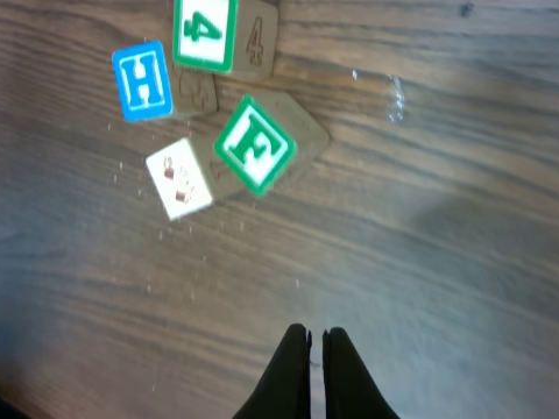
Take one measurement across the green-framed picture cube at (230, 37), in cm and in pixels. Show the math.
Real span ≈ 4.1 cm
Edges: (174, 35), (275, 40)
Span in the image = √((275 - 174)² + (40 - 35)²) = 101 px
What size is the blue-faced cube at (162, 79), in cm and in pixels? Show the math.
Real span ≈ 3.8 cm
Edges: (117, 89), (203, 72)
Span in the image = √((203 - 117)² + (89 - 72)²) = 88 px
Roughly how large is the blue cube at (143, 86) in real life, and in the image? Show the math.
Real span ≈ 3.1 cm
Edges: (136, 45), (150, 118)
Span in the image = √((150 - 136)² + (118 - 45)²) = 74 px
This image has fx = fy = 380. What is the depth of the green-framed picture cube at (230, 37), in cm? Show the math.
Distance = focal length × real span / span in the image = 380 × 4.1 / 101 = 15.4 cm
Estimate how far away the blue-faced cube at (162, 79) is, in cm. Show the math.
Distance = focal length × real span / span in the image = 380 × 3.8 / 88 = 16.4 cm
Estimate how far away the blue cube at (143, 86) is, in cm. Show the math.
Distance = focal length × real span / span in the image = 380 × 3.1 / 74 = 15.9 cm
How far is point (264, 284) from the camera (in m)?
0.205
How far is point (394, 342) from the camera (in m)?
0.182
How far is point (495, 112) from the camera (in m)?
0.140
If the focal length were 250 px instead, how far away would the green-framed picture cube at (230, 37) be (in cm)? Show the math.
Distance = focal length × real span / span in the image = 250 × 4.1 / 101 = 10.1 cm
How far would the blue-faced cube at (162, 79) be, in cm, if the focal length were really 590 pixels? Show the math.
Distance = focal length × real span / span in the image = 590 × 3.8 / 88 = 25.5 cm
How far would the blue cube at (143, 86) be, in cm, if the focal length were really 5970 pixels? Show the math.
Distance = focal length × real span / span in the image = 5970 × 3.1 / 74 = 250.1 cm
